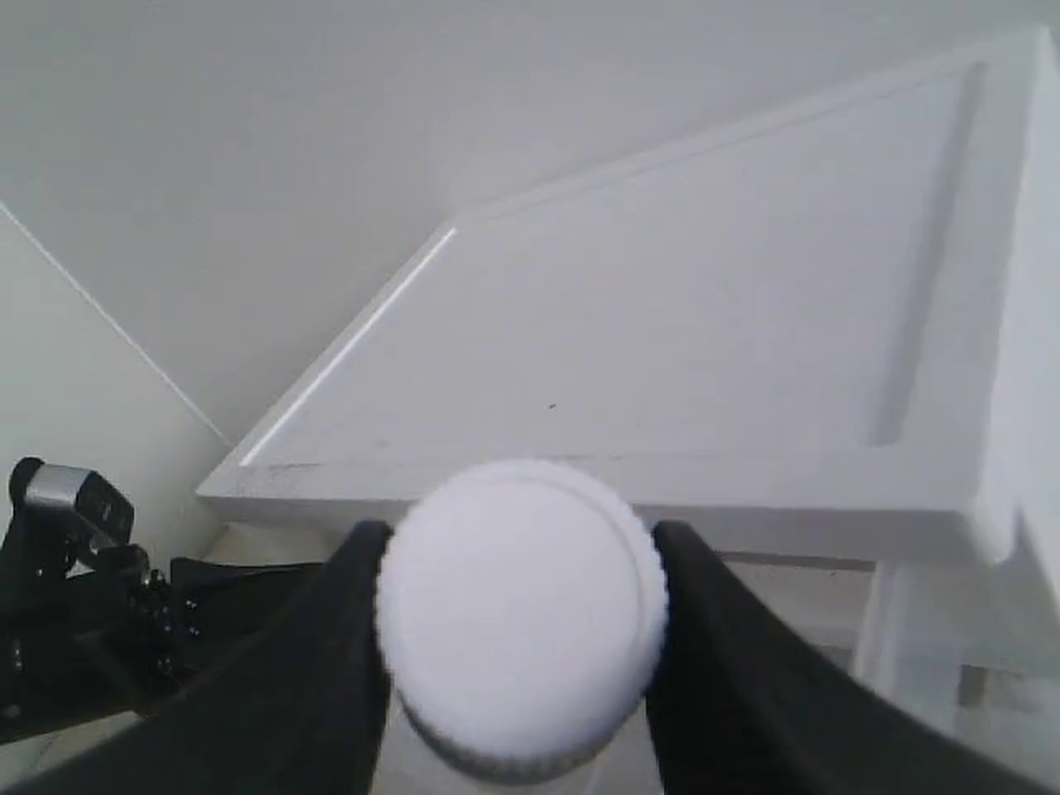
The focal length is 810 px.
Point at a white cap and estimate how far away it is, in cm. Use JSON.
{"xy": [520, 613], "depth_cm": 9.6}
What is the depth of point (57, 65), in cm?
61.8
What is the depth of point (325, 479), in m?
0.344
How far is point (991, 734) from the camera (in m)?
0.256
